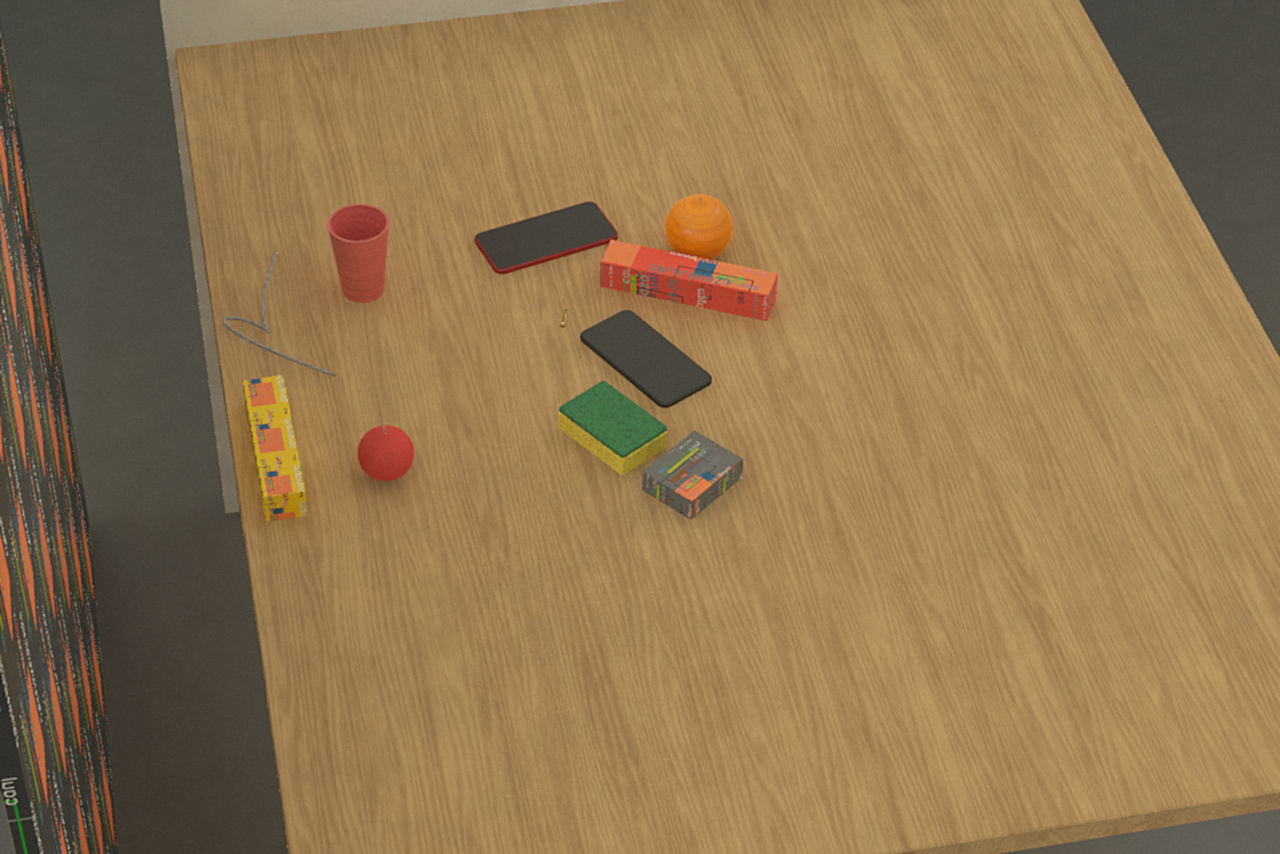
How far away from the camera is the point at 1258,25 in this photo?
16.443ft

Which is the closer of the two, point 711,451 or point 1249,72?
point 711,451

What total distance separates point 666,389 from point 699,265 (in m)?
0.18

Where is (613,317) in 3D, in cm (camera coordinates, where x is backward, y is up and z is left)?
(-312.5, 12.4, 3.0)

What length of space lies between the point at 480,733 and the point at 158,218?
209.2 centimetres

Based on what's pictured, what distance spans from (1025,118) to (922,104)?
128 millimetres

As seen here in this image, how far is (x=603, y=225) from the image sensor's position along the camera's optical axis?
324.5cm

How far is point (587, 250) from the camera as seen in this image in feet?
10.58

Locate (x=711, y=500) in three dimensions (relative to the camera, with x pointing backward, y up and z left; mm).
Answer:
(-2918, -77, -75)

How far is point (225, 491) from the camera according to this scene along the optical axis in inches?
159.14

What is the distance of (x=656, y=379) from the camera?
120.08 inches

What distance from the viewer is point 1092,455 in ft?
9.78

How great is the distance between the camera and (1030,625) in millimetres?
2799

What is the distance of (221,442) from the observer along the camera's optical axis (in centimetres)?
397.6

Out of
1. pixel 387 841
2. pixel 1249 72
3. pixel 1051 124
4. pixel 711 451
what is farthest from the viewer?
pixel 1249 72

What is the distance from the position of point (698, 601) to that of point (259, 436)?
506 millimetres

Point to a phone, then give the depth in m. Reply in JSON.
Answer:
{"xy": [646, 358], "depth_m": 3.075}

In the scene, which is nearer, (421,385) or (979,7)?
(421,385)
